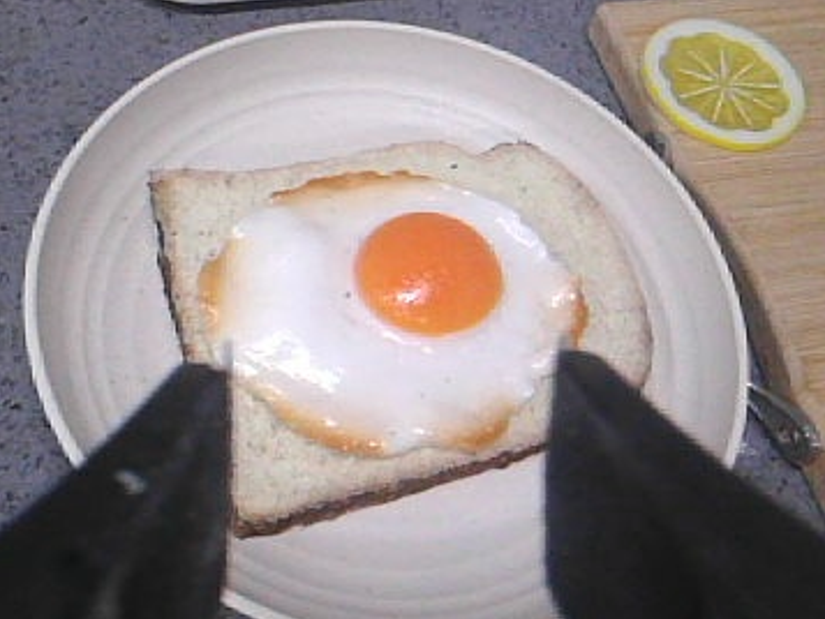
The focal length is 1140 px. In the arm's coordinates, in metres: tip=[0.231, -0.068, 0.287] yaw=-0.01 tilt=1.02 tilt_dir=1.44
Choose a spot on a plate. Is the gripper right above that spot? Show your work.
Plate: pixel (433, 573)
Spot straight below the gripper: below the image
Offset right in the image ≈ 0.056 m
Offset up in the image ≈ 0.050 m
Image right, in the arm's axes = (cos(yaw), sin(yaw)) = (cos(-0.01), sin(-0.01)) = (1.000, -0.010)
Image up, in the arm's axes = (-sin(yaw), cos(yaw)) = (0.010, 1.000)
Move = offset right · image right + offset up · image up = 0.056 · (1.000, -0.010) + 0.050 · (0.010, 1.000) = (0.057, 0.049) m
New position = tip + move = (0.231, -0.068) + (0.057, 0.049) = (0.288, -0.019) m
Distance to move = √(0.057² + 0.049²) = 0.075 m
Lined up (within 0.02 m)? 0.075 ≥ 0.02, so no
